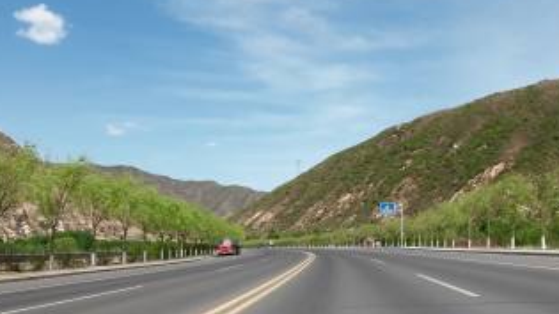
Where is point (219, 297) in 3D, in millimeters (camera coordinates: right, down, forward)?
(-1265, 3008, 14255)

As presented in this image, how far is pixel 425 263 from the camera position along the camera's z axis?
30.5 metres

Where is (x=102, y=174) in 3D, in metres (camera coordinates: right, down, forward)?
(-15.09, 1.65, 59.07)

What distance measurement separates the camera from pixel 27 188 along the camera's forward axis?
37236 millimetres

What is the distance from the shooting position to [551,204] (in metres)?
52.0

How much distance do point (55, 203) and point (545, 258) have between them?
29.8 m

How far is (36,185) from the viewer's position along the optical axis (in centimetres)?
3886

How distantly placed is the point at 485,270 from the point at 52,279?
17.7 m

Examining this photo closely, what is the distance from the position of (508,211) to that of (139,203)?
116ft

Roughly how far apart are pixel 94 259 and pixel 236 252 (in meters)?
34.9

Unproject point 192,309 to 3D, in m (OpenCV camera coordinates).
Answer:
(-1.49, 2.67, 11.63)

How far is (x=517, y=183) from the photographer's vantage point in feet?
203

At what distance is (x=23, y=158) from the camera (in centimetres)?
3646

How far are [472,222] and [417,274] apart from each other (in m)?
55.6

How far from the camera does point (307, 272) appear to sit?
2538cm

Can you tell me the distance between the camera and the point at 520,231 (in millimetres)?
64233

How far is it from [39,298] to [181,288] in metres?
3.62

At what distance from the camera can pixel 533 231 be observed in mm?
60928
